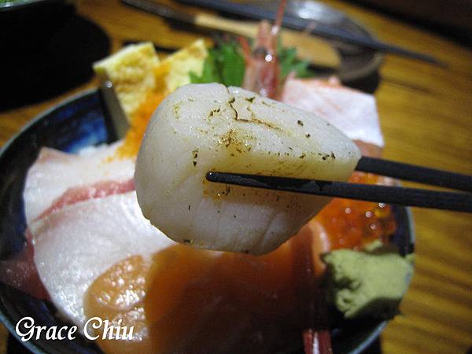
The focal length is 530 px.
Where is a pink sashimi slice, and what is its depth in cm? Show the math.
Pixel: (90, 246)
Edges: (41, 279), (140, 210)
Size in the image = √((140 - 41)² + (279 - 210)²) = 121 px
True size ≈ 3.5 cm
Distance = focal length × true size / size in the image = 530 × 3.5 / 121 = 15.3 cm
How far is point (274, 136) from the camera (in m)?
0.120
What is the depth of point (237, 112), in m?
0.121
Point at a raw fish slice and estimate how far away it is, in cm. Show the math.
Pixel: (234, 149)
Edges: (134, 175), (358, 157)
Size in the image = √((358 - 134)² + (175 - 157)²) = 225 px
True size ≈ 5.2 cm
Distance = focal length × true size / size in the image = 530 × 5.2 / 225 = 12.2 cm
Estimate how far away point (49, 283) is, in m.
0.144
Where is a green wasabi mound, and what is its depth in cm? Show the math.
Pixel: (367, 281)
Edges: (327, 282), (409, 279)
Size in the image = √((409 - 327)² + (282 - 279)²) = 82 px
True size ≈ 2.2 cm
Distance = focal length × true size / size in the image = 530 × 2.2 / 82 = 14.2 cm
